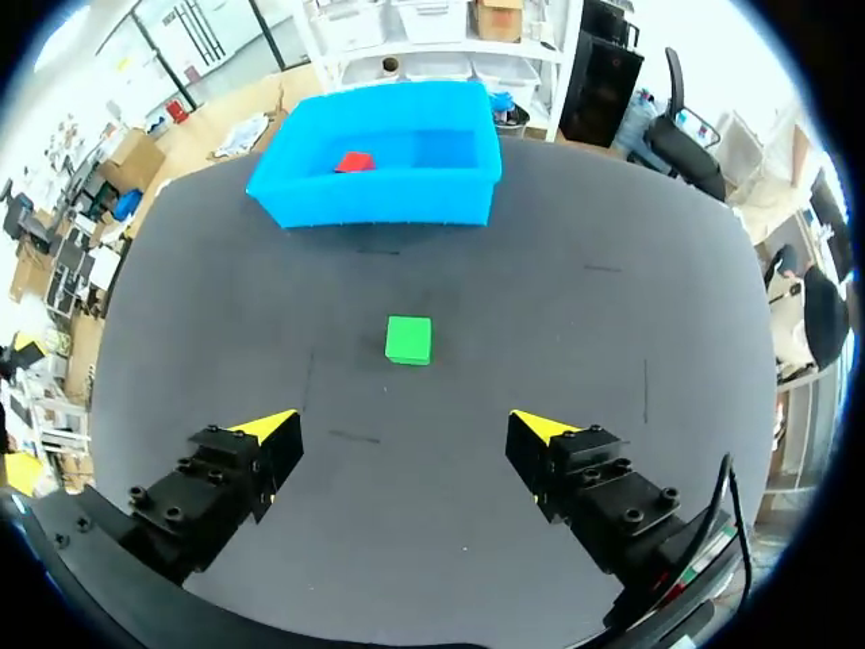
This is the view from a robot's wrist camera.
Input: If a sorter got both items wrong, which would it have put in the 'small' bin: the green cube at pixel 410,334 or the blue plastic box at pixel 427,131?
Output: the blue plastic box
Input: At the same distance, could all of the blue plastic box at pixel 427,131 be captured in a frame sized to just contain the green cube at pixel 410,334?
Output: no
